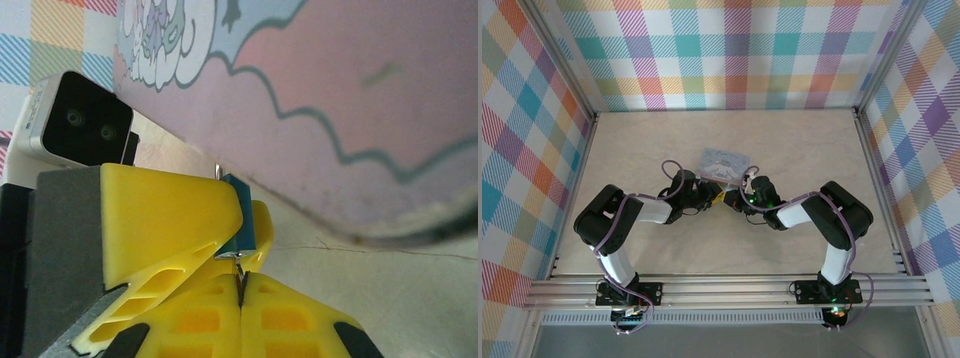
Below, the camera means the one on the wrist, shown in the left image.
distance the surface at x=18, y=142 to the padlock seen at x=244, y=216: 0.120 metres
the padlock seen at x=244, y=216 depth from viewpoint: 0.089 metres
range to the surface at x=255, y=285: 0.082 metres
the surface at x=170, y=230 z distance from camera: 0.076 metres
